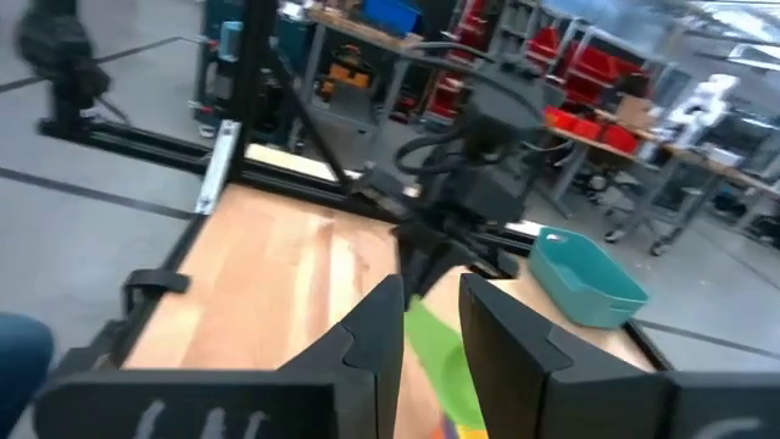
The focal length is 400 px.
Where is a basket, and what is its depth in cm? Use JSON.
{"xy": [594, 292], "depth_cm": 61.2}
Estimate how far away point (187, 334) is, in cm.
39.0
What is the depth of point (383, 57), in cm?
371.0
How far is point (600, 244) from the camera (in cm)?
334.7
